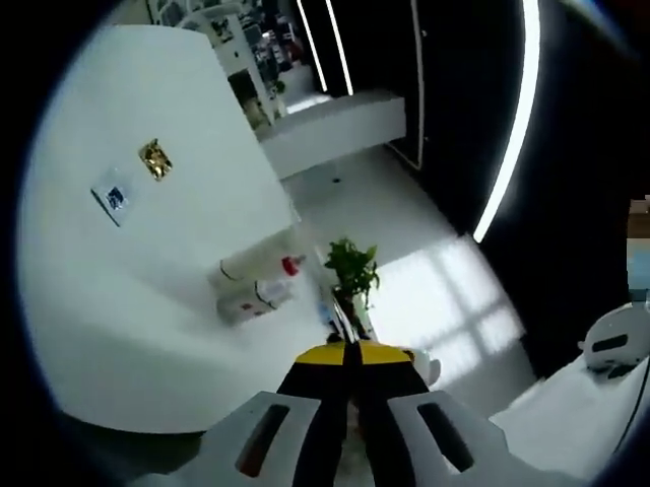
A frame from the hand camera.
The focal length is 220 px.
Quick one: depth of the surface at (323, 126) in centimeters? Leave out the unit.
246
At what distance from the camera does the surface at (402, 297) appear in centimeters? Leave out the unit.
243
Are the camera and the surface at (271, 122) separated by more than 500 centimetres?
No
